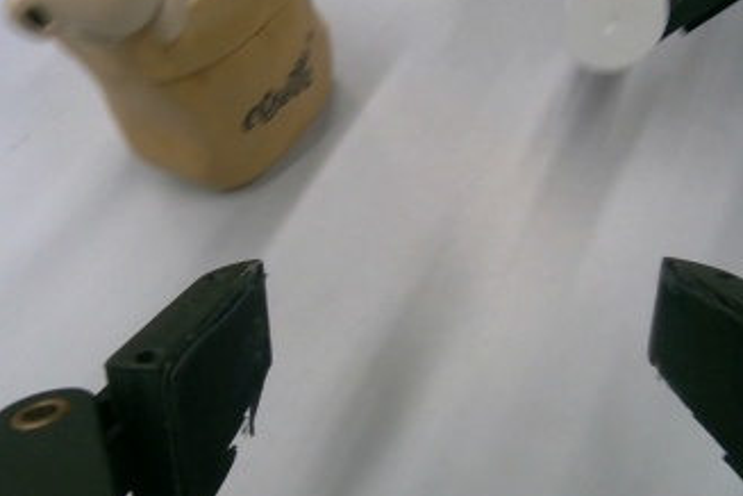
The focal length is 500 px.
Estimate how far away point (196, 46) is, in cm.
13.1
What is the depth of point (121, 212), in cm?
19.1
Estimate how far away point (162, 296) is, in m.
0.18
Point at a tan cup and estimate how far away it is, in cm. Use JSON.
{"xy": [216, 94], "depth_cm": 14.7}
